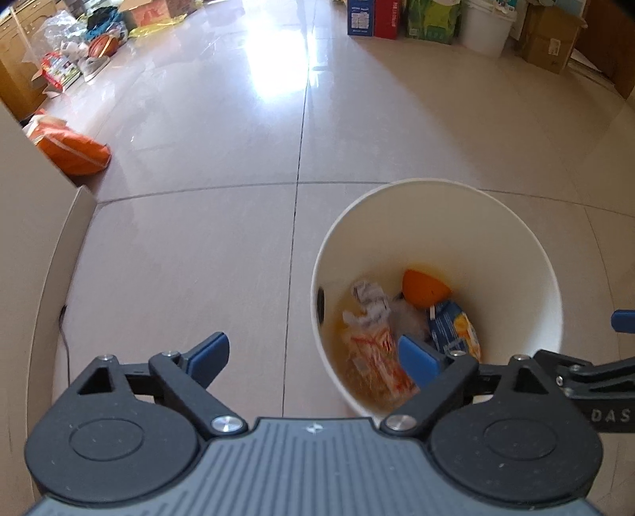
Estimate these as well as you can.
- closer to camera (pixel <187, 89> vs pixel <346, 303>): pixel <346, 303>
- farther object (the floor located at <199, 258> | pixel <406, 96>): pixel <406, 96>
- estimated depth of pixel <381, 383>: 383 millimeters
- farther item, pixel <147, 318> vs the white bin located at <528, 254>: pixel <147, 318>
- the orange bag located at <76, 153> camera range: 566 millimeters
